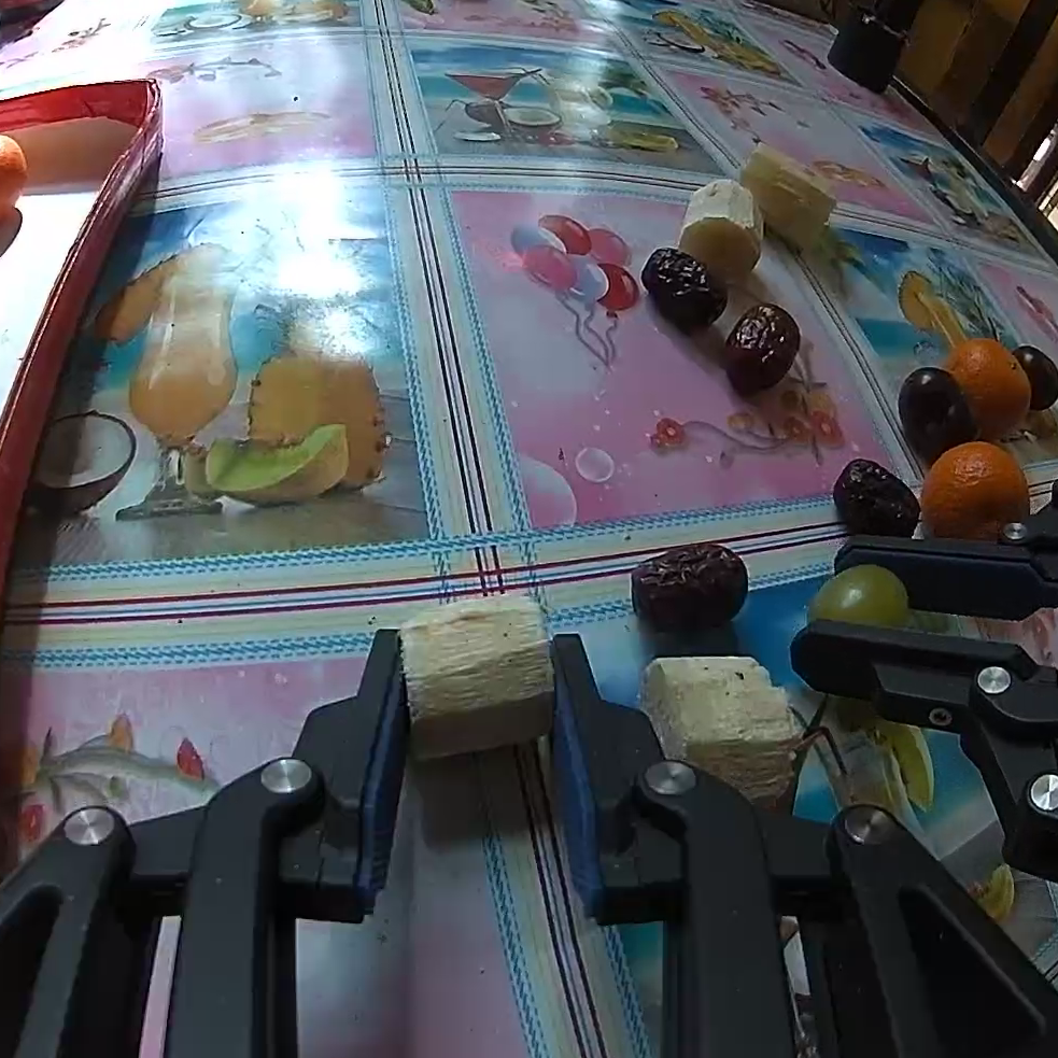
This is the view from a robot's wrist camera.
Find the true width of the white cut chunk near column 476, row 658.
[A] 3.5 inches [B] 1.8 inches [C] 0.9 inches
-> [C]
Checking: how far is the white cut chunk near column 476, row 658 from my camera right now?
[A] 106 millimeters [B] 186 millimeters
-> [A]
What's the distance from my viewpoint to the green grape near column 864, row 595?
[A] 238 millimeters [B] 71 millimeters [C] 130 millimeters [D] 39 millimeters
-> [C]
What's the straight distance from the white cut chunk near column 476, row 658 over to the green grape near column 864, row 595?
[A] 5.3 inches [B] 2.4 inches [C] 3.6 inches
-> [C]
